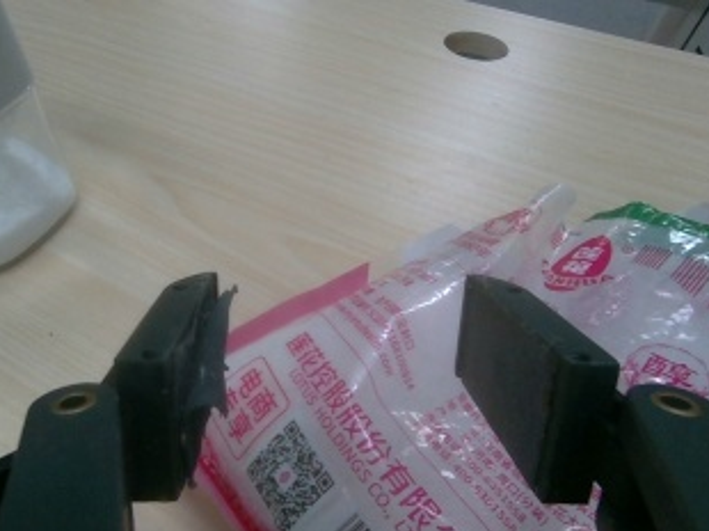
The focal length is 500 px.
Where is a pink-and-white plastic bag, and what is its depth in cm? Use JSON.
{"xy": [357, 461], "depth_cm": 12.2}
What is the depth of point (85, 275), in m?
0.229
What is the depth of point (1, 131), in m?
0.198
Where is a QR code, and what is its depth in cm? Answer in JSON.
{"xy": [289, 474], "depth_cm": 12.9}
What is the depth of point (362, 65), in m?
0.366
